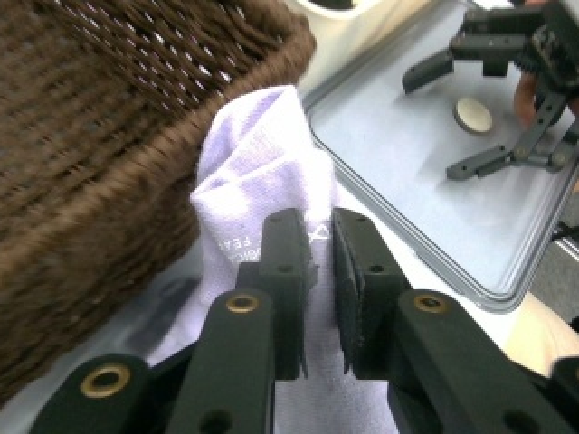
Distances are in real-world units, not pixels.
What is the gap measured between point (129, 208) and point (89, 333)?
0.099 metres

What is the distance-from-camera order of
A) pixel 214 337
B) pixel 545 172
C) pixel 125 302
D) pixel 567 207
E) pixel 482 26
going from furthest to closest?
pixel 567 207, pixel 545 172, pixel 482 26, pixel 125 302, pixel 214 337

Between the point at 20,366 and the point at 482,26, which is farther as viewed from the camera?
the point at 482,26

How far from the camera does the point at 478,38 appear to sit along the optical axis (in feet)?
0.950

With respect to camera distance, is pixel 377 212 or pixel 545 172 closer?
pixel 377 212

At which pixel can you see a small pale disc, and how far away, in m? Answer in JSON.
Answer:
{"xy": [473, 114], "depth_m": 0.333}

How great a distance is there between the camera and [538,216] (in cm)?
31.0

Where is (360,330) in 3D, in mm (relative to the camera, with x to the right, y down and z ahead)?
(14, 23, 80)

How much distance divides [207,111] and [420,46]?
0.323 m

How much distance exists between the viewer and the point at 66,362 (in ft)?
0.574

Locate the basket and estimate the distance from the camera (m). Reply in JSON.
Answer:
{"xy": [29, 136], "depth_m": 0.210}

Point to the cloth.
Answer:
[265,154]

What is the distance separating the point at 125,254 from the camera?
15.3 centimetres

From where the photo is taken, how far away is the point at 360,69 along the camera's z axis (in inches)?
12.61

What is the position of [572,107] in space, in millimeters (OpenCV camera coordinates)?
(200, -78, 282)

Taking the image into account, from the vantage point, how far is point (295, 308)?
0.079 meters

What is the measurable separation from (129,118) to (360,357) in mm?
207

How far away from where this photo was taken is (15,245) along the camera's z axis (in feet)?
0.282

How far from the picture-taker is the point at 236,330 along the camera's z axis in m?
0.064

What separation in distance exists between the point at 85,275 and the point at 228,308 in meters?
0.080
